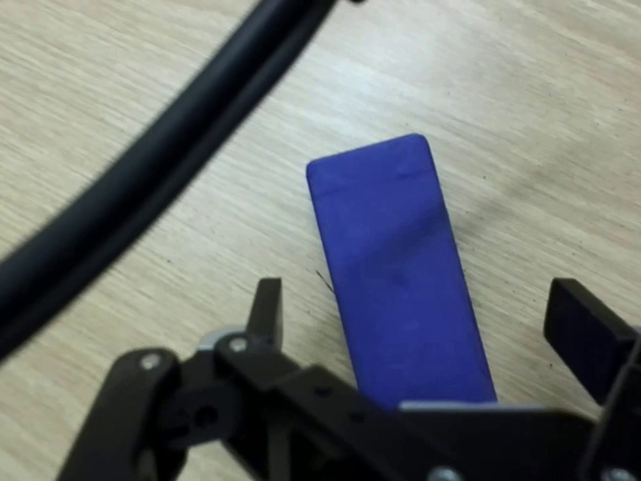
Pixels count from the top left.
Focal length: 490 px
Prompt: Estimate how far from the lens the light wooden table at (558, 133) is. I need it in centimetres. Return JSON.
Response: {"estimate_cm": 20.7}

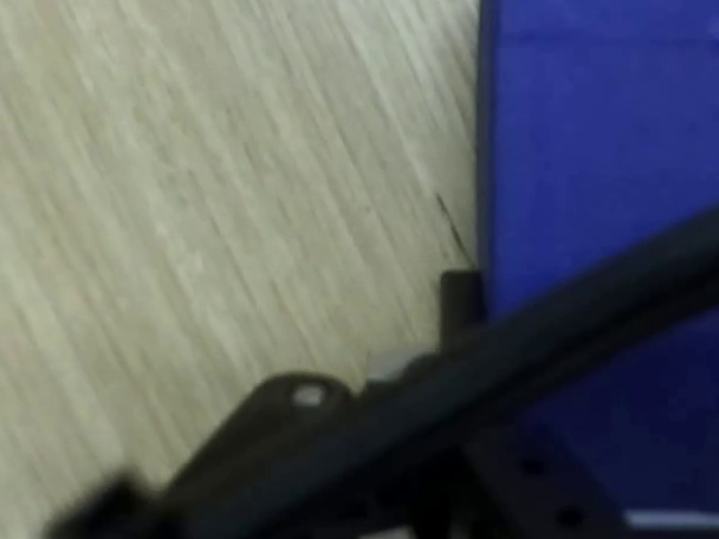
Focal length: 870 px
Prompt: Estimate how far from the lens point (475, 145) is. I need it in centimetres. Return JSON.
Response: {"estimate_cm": 16.8}

